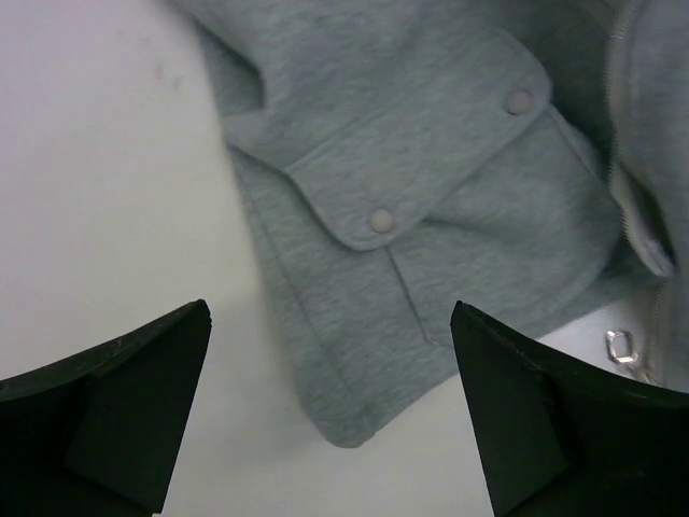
what is distance of the spot at (210, 86) to the camera ~31.1 centimetres
For my depth test, please say which of the spot at (601, 389) and the metal glint at (621, 347) is the farther object. The metal glint at (621, 347)
What is the depth value of the spot at (336, 337)? ~28.4 centimetres
Okay, the spot at (181, 427) versus the spot at (548, 388): which one's closer to the camera? The spot at (548, 388)
